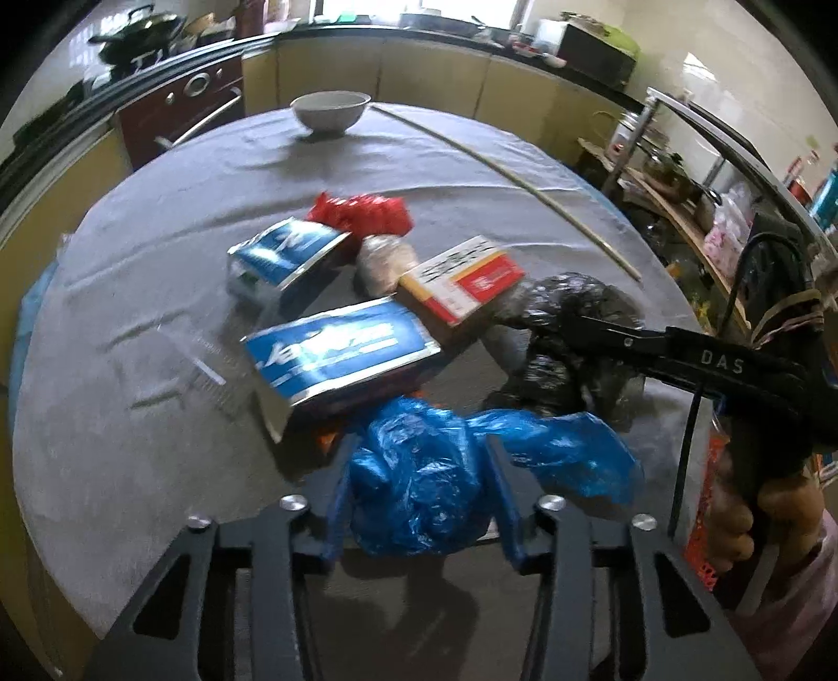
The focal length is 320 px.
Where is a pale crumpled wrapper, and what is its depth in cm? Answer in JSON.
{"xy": [385, 261], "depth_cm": 20.7}
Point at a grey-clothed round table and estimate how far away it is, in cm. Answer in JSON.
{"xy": [156, 273], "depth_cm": 21.5}
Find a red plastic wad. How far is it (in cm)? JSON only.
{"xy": [362, 211], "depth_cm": 22.6}
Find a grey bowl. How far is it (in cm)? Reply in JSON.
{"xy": [329, 111], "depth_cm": 32.7}
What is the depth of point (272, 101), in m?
0.886
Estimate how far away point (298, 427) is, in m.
0.137
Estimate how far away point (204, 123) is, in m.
0.471
